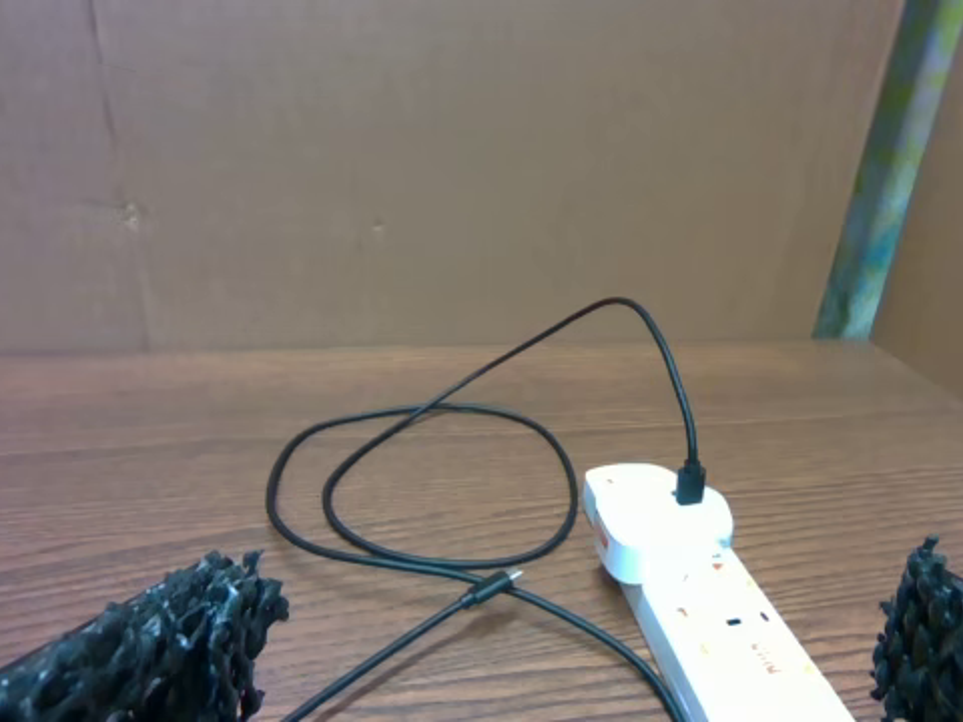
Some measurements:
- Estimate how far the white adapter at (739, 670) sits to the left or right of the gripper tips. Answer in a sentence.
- Taken left-right from the claw, the white adapter is located 6.8 cm right.
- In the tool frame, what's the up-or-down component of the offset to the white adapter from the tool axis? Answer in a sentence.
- The tool-frame vertical offset from the gripper line to the white adapter comes out to 16.8 cm down.
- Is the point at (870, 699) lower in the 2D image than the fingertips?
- Yes.
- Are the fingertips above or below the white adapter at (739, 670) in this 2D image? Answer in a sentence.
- In the 2D image, the fingertips are above the white adapter at (739, 670).
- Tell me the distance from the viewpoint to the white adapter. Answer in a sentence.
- From the lens, the white adapter is about 28.0 cm away.
